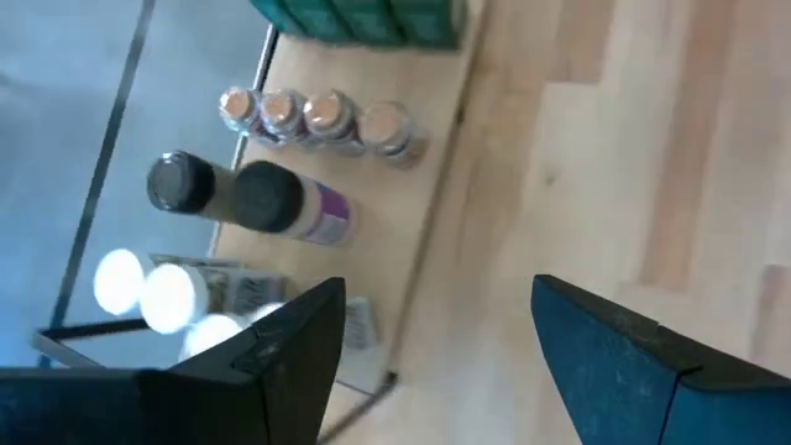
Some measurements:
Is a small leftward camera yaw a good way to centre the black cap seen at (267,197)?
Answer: yes
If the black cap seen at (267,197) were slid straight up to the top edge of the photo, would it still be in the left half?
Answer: yes
